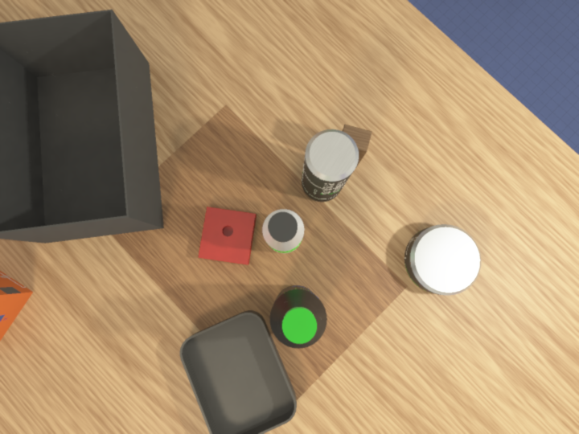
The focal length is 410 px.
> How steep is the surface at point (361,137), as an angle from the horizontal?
~0 deg
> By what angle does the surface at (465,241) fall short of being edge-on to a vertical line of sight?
~89 deg
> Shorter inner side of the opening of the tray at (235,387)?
~10cm
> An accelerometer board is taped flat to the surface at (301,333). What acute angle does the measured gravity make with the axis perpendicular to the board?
~0 deg
